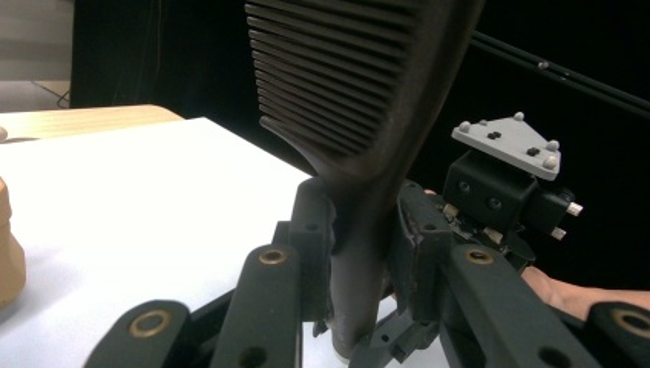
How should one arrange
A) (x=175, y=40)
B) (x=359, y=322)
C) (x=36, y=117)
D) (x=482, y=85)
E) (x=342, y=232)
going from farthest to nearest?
(x=175, y=40), (x=482, y=85), (x=36, y=117), (x=359, y=322), (x=342, y=232)

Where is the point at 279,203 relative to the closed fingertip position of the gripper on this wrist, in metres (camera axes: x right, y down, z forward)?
(-0.067, 0.016, 0.308)

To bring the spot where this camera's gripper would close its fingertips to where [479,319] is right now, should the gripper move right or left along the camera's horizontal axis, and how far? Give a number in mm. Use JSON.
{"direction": "right", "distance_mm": 17}

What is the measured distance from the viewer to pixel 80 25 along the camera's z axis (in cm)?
106.5

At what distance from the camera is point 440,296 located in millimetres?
78

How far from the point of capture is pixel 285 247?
75 mm

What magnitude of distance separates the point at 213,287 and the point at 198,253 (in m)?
0.040

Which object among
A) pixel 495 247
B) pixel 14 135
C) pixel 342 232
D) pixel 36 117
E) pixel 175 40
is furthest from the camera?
pixel 175 40

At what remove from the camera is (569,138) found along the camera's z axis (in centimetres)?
73.3

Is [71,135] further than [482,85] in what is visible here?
No

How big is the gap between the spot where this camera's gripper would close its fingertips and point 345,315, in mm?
38

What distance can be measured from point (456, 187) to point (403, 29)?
0.498 feet

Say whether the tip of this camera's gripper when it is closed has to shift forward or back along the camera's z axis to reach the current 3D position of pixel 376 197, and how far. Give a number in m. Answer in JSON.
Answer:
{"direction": "back", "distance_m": 0.030}

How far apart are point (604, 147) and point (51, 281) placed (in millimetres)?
929

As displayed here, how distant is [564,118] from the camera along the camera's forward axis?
73.0cm

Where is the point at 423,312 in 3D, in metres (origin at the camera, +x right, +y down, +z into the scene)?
(0.024, 0.032, 0.082)

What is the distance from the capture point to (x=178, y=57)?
3.842 ft

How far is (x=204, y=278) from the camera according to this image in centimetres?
27.2

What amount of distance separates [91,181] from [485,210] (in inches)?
13.47

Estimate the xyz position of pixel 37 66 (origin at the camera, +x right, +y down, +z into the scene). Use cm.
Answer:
(-114.9, -46.9, 131.9)

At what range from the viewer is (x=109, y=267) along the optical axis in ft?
0.802

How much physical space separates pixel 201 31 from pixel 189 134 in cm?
74.4

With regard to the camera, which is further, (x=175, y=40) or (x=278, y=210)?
(x=175, y=40)

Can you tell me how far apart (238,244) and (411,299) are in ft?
0.874

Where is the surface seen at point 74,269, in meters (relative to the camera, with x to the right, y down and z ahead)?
(-0.177, 0.060, 0.232)

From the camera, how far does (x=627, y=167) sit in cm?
69.2

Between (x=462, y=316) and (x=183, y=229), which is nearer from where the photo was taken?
(x=462, y=316)
